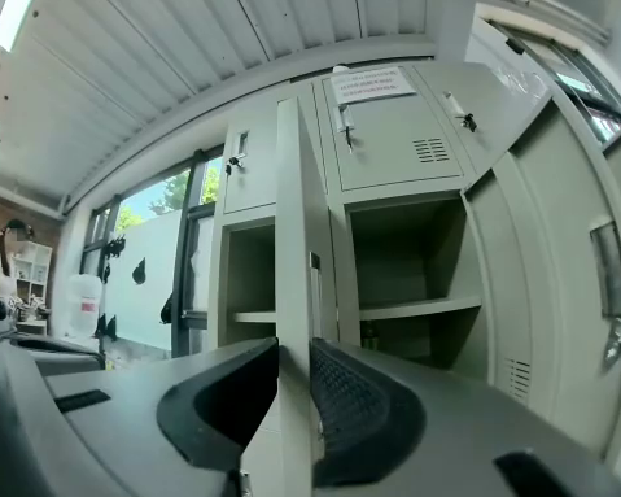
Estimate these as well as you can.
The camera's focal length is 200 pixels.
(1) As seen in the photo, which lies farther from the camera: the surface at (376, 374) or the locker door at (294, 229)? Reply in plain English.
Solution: As for the surface at (376, 374) and the locker door at (294, 229), the farther away is the locker door at (294, 229).
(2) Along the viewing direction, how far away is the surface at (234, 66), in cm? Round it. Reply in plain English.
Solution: The surface at (234, 66) lies at roughly 114 cm from the camera.
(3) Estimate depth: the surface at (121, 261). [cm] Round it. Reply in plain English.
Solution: The estimated depth of the surface at (121, 261) from the camera is 168 cm.
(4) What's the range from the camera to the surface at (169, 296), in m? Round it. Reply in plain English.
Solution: From the lens, the surface at (169, 296) is about 1.36 m away.
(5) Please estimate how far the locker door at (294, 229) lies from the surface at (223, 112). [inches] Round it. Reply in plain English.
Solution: The actual distance between the locker door at (294, 229) and the surface at (223, 112) is close to 68 in.
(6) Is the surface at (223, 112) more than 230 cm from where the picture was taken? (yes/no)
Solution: No.
